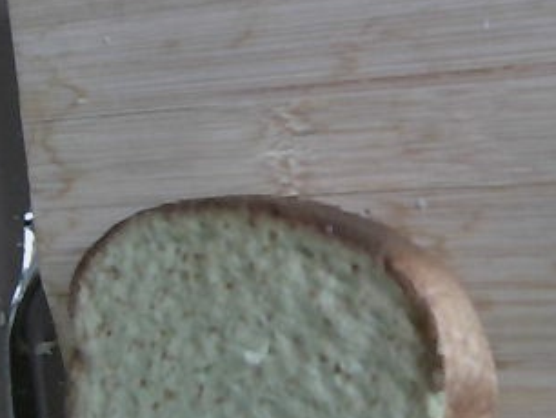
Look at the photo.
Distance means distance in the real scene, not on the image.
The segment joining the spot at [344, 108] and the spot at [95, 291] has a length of 2.7 inches.
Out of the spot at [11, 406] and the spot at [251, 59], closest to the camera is the spot at [251, 59].
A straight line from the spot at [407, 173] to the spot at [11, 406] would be 5.4 inches long.
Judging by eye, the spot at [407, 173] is 7.4 inches from the camera.
